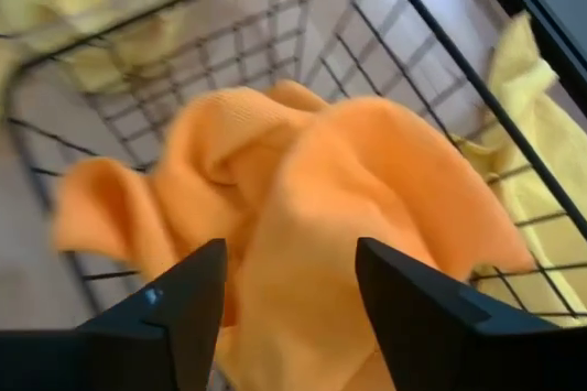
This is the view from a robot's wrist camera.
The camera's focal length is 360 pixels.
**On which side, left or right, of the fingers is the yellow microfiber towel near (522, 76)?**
right

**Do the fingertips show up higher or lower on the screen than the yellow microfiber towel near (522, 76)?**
lower

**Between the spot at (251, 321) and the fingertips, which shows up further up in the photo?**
the fingertips

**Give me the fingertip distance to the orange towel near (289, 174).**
0.085 metres

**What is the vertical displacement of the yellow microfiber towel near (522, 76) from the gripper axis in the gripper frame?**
up by 0.044 metres

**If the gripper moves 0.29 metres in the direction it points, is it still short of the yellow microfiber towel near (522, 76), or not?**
no

